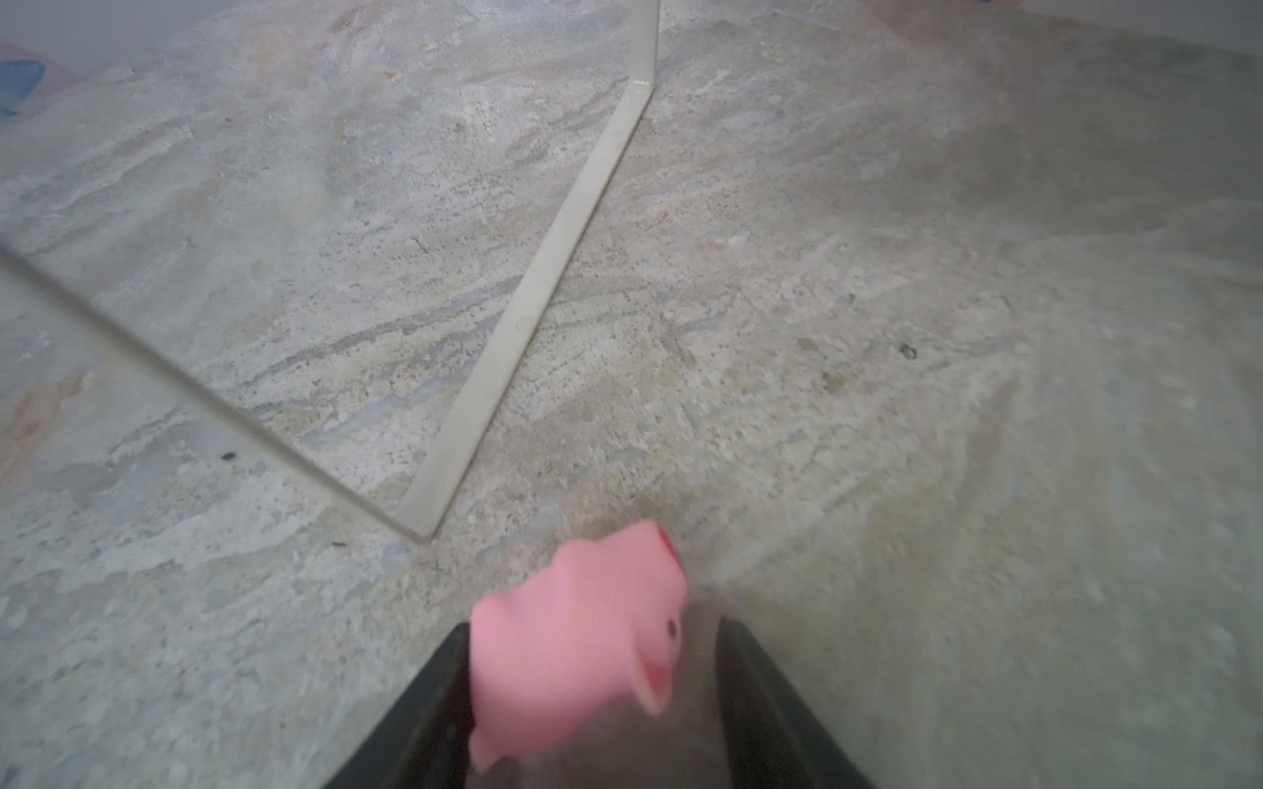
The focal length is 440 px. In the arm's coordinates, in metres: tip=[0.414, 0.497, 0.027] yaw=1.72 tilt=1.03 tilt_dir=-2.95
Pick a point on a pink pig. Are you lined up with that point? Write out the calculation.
Pink pig: at (581, 628)
Spot straight below the gripper: (592, 645)
Error right in the picture ≈ -0.001 m
Error up in the picture ≈ 0.001 m
Picture right, in the arm's axes = (cos(yaw), sin(yaw)) = (cos(1.72), sin(1.72)) = (-0.149, 0.989)
Picture up, in the arm's axes = (-sin(yaw), cos(yaw)) = (-0.989, -0.149)
Move = error right × picture right + error up × picture up = -0.001 × (-0.149, 0.989) + 0.001 × (-0.989, -0.149) = (-0.001, -0.001) m
Goal = tip + move = (0.414, 0.497) + (-0.001, -0.001) = (0.413, 0.496) m
Length of the move = √((-0.001)² + (-0.001)²) = 0.001 m
Lined up (within 0.02 m)? 0.001 < 0.02, so yes
